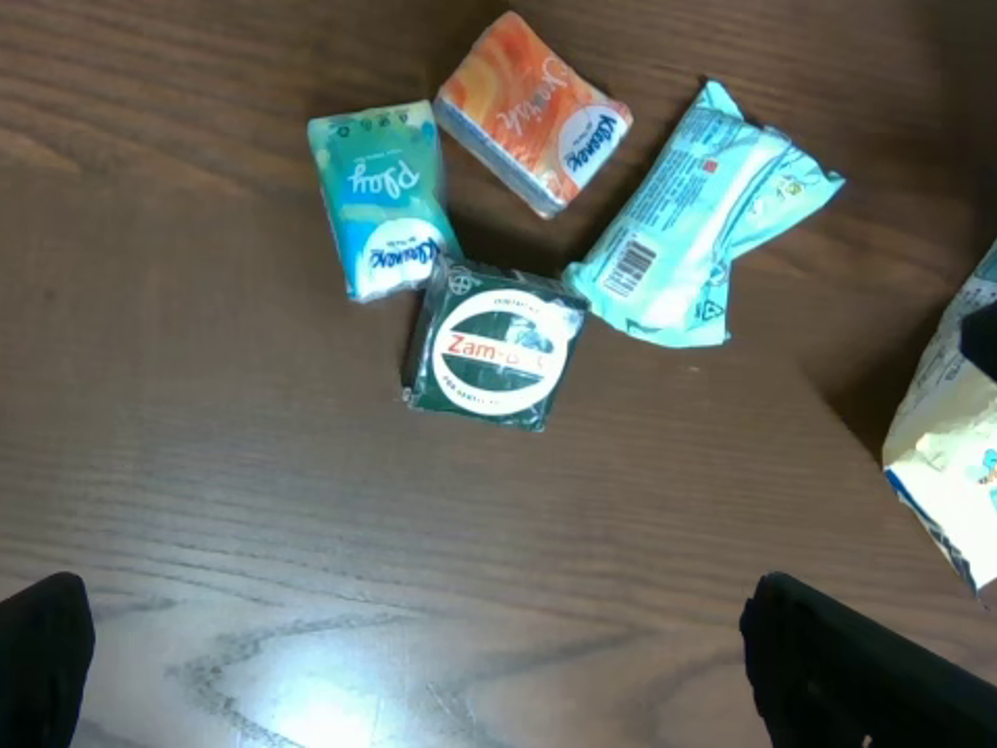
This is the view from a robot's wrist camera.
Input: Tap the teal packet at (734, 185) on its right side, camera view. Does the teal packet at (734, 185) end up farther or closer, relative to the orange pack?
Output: closer
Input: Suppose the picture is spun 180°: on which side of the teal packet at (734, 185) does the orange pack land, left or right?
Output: right
